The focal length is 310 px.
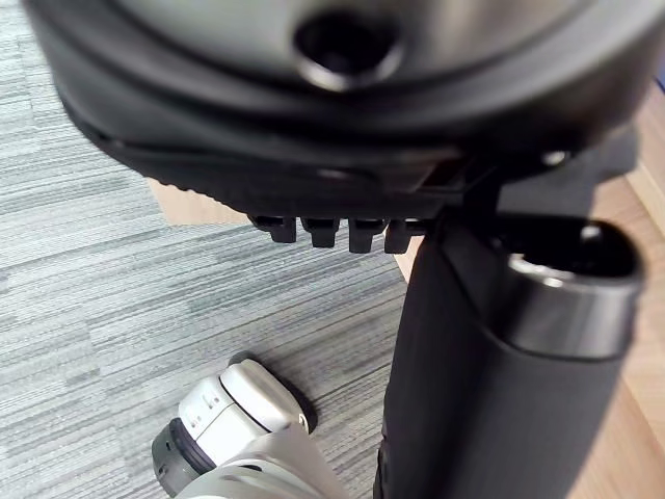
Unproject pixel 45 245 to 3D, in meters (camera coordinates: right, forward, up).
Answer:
(-0.526, 0.538, 0.036)

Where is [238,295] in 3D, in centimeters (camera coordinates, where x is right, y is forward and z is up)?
(-20.7, 59.8, -5.7)

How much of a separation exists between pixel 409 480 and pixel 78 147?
81.3cm

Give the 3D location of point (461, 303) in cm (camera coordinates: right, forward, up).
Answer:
(1.9, 5.0, -0.6)

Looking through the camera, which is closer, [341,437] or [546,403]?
[546,403]

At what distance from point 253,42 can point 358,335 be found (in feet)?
2.045

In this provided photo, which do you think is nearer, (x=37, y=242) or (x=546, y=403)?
(x=546, y=403)

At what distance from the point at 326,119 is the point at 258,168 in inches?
0.58

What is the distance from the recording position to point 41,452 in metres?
0.455

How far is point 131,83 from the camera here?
4.0 cm

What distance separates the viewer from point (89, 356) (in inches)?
20.03

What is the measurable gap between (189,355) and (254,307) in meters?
0.135

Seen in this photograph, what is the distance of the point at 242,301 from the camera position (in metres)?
0.597

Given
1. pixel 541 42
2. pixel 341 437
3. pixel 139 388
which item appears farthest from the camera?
pixel 341 437

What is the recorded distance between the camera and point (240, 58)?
3.8 centimetres

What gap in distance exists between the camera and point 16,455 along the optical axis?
1.459ft

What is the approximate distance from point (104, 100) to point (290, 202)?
37 millimetres

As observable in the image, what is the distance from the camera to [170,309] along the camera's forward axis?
1.841ft

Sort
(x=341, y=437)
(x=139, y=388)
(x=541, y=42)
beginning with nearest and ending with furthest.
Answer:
(x=541, y=42)
(x=139, y=388)
(x=341, y=437)

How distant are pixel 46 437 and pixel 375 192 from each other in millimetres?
674

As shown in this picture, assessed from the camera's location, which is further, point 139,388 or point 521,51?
point 139,388

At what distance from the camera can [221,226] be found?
0.628m

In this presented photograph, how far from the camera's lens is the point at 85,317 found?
0.523 metres
